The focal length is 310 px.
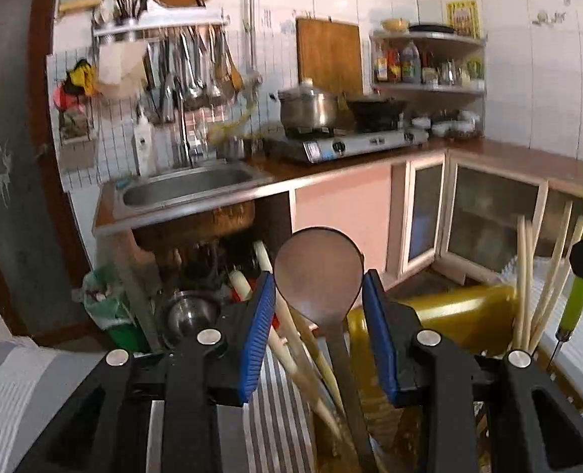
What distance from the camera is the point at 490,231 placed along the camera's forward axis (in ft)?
4.355

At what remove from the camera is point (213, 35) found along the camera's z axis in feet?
3.706

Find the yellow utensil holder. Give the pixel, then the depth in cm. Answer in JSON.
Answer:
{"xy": [462, 315], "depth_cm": 14.8}

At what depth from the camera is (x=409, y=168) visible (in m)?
1.269

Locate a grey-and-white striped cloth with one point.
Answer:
(17, 391)

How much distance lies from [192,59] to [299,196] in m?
0.748

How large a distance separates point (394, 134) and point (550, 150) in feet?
3.453

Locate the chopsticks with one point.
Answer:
[302,356]

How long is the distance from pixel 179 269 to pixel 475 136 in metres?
1.847

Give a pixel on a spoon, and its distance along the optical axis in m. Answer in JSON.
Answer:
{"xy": [318, 273], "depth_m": 0.121}

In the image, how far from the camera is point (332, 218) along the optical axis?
1.218m

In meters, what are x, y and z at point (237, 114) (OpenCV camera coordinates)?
(-0.256, -0.554, 1.333)

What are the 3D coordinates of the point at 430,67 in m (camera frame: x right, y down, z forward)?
(0.848, -1.035, 1.567)

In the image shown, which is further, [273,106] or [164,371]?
[273,106]

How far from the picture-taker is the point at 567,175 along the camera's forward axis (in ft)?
3.043

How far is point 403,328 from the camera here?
9.0cm

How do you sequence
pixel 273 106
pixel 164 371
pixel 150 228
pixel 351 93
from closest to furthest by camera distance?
pixel 164 371 < pixel 150 228 < pixel 273 106 < pixel 351 93

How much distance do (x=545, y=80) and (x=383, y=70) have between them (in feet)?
3.358

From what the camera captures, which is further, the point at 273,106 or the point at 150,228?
the point at 273,106

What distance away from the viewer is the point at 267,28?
1266 millimetres

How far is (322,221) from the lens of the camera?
119.5 centimetres
